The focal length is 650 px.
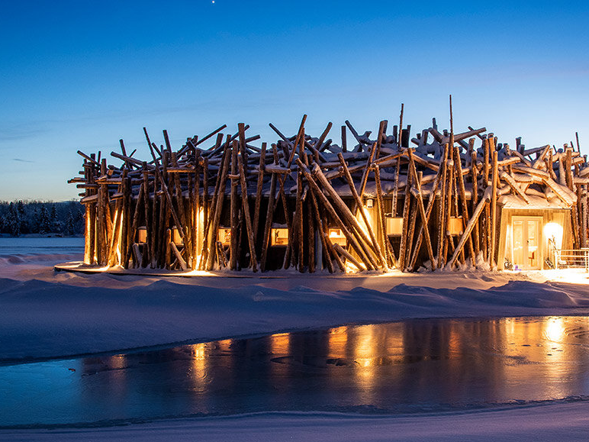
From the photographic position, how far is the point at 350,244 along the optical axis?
72.1ft

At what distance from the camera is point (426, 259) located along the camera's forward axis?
22425mm

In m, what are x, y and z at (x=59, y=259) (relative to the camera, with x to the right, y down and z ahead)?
(-13.48, 2.24, 38.30)

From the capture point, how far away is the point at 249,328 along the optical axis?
11781 mm

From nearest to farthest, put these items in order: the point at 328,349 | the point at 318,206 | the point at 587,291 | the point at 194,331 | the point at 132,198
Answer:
the point at 328,349 → the point at 194,331 → the point at 587,291 → the point at 318,206 → the point at 132,198

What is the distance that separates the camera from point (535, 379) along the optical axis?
715 cm

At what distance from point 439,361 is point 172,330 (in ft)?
16.2

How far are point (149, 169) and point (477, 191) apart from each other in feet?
41.2

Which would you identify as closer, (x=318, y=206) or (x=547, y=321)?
(x=547, y=321)

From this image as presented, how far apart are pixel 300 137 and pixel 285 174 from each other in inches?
56.9

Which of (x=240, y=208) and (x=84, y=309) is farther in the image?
(x=240, y=208)

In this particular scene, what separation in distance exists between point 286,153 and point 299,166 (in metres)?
1.69

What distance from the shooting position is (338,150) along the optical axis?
25.6 m

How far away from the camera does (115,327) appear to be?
11.2m

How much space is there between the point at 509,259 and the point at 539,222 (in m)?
2.02

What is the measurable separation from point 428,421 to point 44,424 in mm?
3370

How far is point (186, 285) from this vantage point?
51.3 feet

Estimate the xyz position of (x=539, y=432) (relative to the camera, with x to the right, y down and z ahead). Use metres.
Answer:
(1.85, 1.60, 4.77)

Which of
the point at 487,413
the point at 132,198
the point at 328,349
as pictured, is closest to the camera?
the point at 487,413

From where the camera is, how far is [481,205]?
22.1m

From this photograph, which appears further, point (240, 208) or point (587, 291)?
point (240, 208)

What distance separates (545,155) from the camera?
25.2 metres

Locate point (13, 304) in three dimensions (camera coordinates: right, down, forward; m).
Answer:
(-5.95, 1.77, 14.22)
